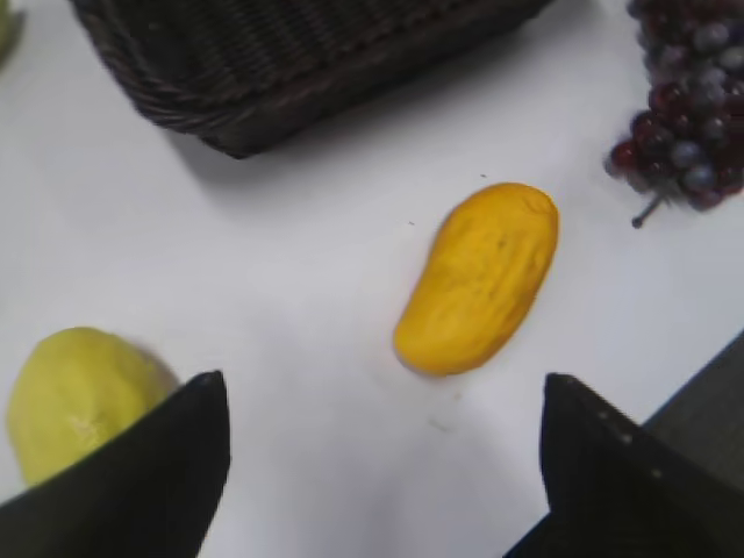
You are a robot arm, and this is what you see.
1. Which side of the basket at [169, 49] would you tap to send it toward the middle of the picture, right or left?
left
2. If the basket at [169, 49] were pushed a little toward the right edge of the frame, would it get farther from the centre?
no
3. Turn this picture through a full turn: is the lemon at [86, 384] then on the left or right of it?
left
